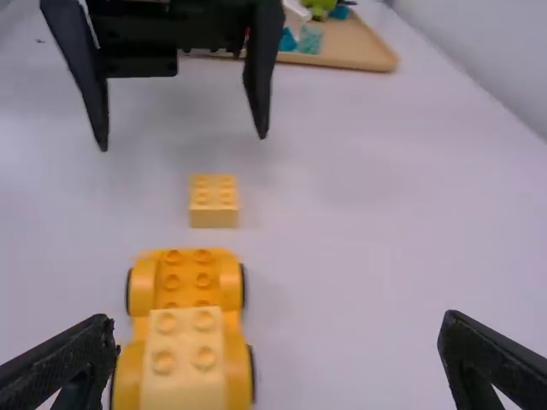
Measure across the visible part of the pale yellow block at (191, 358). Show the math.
Physical span ≈ 3.2 cm
Opposite edges: (144, 358), (224, 358)
Span in the image = 224 - 144 = 80 px
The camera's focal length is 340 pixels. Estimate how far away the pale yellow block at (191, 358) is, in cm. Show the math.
Distance = focal length · physical span / span in the image = 340 · 3.2 / 80 = 13.6 cm
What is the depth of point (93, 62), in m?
0.189
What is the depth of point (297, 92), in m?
0.398
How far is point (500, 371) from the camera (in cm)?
6.9
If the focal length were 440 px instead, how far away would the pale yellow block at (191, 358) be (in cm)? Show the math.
Distance = focal length · physical span / span in the image = 440 · 3.2 / 80 = 17.6 cm
